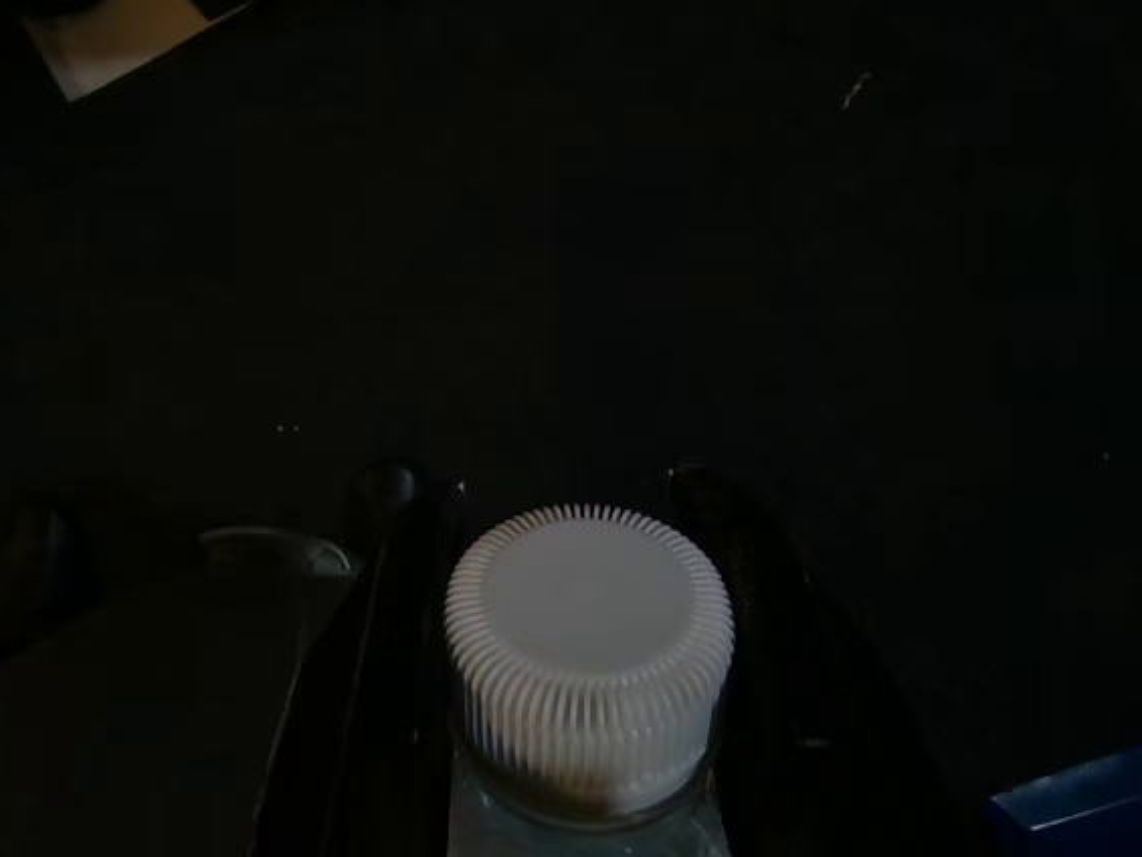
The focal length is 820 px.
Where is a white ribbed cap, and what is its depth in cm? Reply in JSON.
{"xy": [587, 613], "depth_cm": 7.2}
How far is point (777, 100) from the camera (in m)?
0.608
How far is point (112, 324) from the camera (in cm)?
65.8
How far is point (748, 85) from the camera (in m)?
0.609
